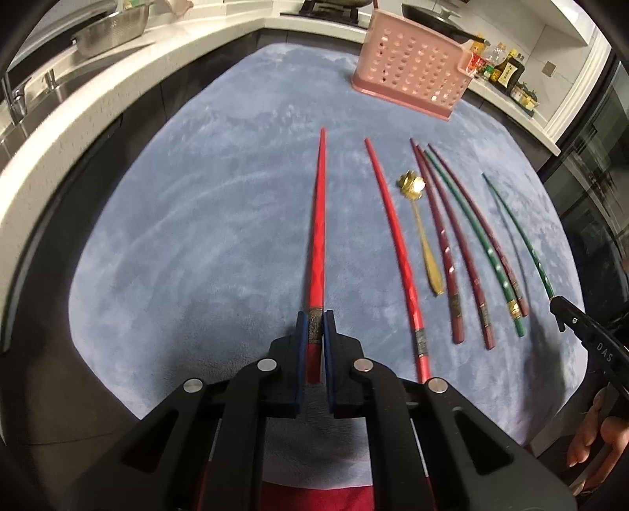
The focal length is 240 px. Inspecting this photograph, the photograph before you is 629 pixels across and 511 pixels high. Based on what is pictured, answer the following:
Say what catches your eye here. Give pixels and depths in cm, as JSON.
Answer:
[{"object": "pink perforated holder", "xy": [413, 74], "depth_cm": 26.9}, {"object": "blue-grey cloth", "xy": [196, 219], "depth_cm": 16.4}, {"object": "bright red chopstick", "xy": [317, 235], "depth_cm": 16.9}, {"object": "gold flower-headed spoon", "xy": [423, 232], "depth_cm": 19.5}]

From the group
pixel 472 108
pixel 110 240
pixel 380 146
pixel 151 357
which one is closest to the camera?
pixel 151 357

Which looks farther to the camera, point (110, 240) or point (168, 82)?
point (168, 82)

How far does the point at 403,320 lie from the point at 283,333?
0.082 metres

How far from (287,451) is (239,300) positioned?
0.100 metres

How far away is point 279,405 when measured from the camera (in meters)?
0.059

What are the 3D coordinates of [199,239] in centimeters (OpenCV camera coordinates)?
(-8.2, -1.1, 15.7)

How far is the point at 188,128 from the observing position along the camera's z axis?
0.211 m

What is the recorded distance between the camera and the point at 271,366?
0.233 ft

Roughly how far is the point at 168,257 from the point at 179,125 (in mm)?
168

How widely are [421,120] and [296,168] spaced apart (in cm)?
24.6

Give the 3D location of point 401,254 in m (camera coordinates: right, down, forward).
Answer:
(0.066, -0.001, 0.176)

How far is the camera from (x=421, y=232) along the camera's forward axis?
0.195 m

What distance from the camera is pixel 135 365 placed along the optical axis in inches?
4.35

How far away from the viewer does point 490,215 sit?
9.15 inches

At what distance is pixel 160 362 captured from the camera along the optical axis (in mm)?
116

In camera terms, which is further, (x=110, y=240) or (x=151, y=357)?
(x=110, y=240)

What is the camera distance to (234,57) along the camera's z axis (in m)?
0.426
